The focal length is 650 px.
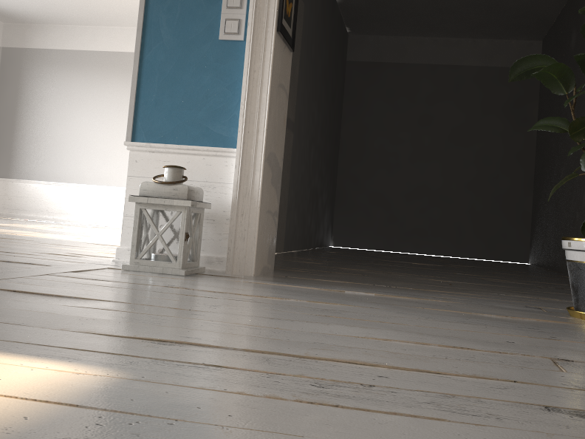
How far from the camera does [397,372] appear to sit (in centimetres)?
123

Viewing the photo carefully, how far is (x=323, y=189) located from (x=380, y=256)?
1.39 m

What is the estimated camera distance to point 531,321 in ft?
7.25

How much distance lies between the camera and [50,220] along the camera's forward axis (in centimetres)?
989

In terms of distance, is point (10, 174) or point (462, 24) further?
point (10, 174)

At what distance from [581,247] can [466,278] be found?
1.90 metres

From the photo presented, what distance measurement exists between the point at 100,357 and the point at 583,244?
71.5 inches

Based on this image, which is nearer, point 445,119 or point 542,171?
point 542,171

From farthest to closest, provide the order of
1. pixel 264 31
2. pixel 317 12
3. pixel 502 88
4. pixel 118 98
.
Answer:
1. pixel 118 98
2. pixel 502 88
3. pixel 317 12
4. pixel 264 31

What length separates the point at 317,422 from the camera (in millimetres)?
879

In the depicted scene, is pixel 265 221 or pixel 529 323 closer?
pixel 529 323

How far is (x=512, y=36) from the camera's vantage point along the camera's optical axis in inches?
336

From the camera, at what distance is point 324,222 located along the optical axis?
27.1 feet

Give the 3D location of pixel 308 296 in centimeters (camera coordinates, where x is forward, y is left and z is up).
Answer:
(239, -6, -28)

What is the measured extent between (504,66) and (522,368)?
26.5 feet

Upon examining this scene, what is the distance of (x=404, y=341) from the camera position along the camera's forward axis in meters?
1.56

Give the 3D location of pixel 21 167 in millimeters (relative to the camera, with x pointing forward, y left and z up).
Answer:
(10026, 4116, 795)

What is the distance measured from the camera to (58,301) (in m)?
1.82

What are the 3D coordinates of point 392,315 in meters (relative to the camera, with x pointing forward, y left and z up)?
(2.06, -0.31, -0.30)

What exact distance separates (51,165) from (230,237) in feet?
25.2

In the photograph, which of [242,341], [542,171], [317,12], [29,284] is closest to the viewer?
[242,341]

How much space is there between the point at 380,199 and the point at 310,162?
2.34m

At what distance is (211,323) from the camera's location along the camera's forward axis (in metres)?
1.62
